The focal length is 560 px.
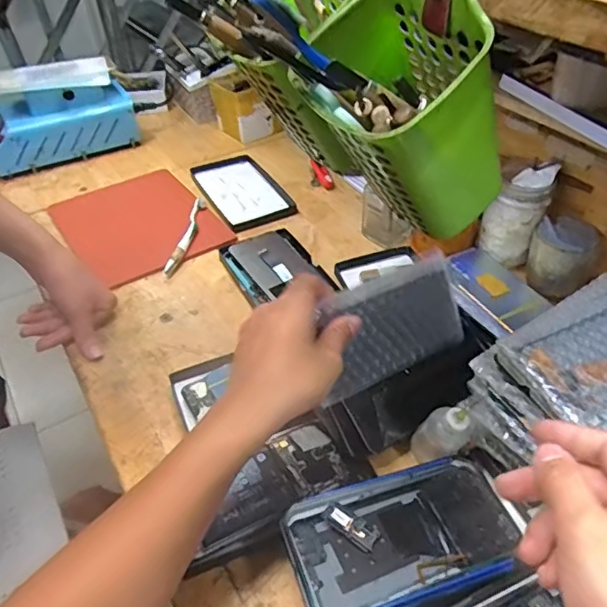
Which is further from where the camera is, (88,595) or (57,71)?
(57,71)

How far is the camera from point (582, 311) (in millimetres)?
436

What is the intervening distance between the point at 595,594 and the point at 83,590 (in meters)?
0.274

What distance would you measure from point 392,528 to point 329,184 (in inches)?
21.54

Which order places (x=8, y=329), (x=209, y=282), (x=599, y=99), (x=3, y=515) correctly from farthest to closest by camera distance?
(x=8, y=329), (x=3, y=515), (x=209, y=282), (x=599, y=99)

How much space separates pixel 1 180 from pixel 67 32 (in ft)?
1.952

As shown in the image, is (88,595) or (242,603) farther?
(242,603)

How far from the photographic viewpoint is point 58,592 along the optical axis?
32.5 cm

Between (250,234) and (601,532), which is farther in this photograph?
(250,234)

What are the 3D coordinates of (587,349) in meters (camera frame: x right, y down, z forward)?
(0.207, 0.034, 0.405)

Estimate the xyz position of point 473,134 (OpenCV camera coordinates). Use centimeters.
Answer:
(9.0, -8.9, 29.4)

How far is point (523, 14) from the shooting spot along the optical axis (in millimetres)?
246

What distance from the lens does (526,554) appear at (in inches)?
11.52

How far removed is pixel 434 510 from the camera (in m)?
0.444

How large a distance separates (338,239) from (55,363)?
885mm

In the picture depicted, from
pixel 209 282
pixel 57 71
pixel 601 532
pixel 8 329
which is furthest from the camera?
pixel 8 329

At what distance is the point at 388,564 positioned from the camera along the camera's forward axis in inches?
16.17

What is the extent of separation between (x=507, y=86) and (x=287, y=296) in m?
0.371

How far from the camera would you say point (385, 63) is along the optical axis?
13.46 inches

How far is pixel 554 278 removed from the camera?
24.54 inches

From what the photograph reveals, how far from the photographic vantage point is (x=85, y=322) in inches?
23.76

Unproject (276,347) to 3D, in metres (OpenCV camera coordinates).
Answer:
(-0.019, 0.031, 0.393)

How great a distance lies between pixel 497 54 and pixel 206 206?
16.56 inches
